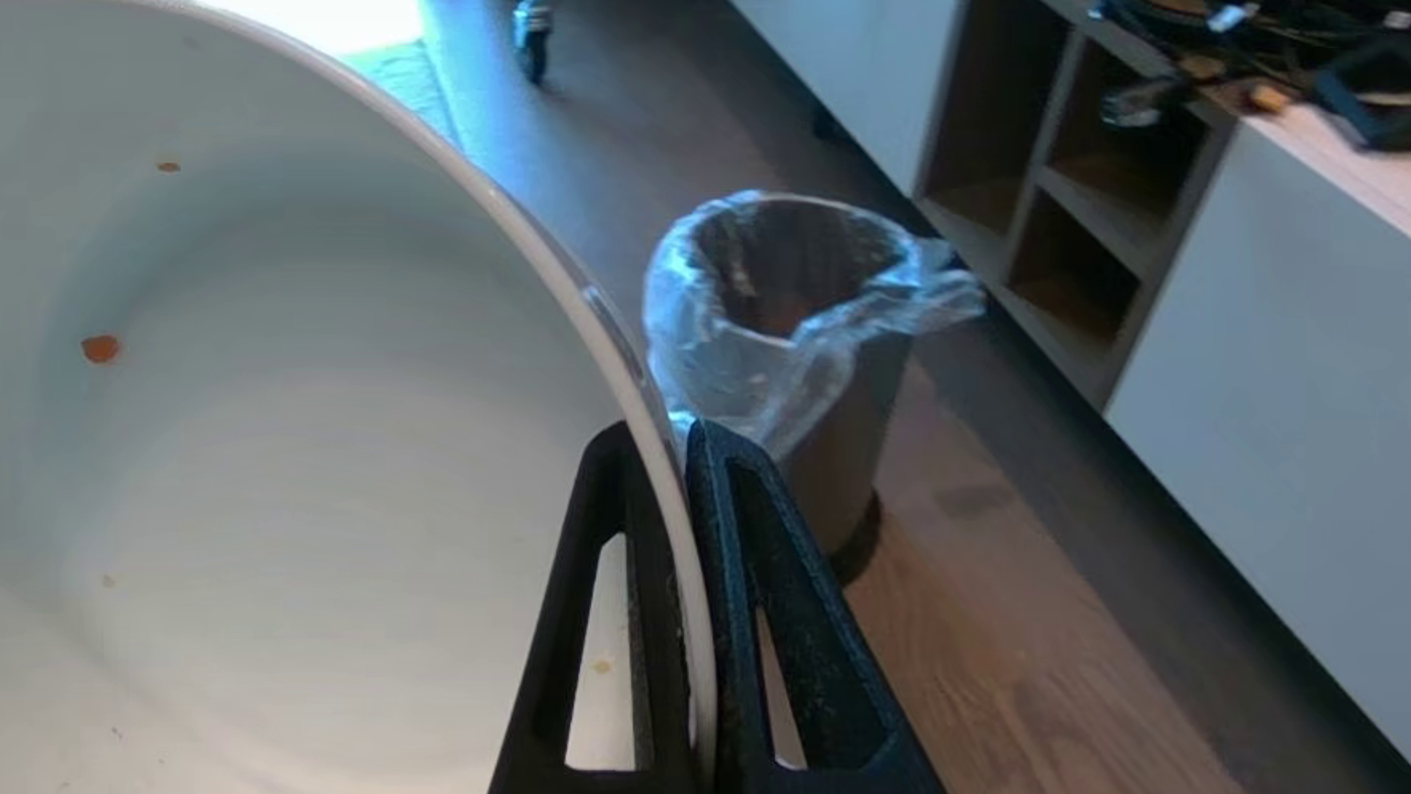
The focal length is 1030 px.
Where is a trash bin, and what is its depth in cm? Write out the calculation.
Location: (799, 288)
Endpoints: (646, 295), (890, 408)
Apparent size = sqrt((890 - 646)**2 + (408 - 295)**2) = 269 px
Physical size ~ 23.0 cm
Distance = focal length * physical size / apparent size = 1030 * 23.0 / 269 = 88.1 cm
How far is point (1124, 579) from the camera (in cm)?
98.7
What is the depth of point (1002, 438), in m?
1.12
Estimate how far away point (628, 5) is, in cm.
180.3
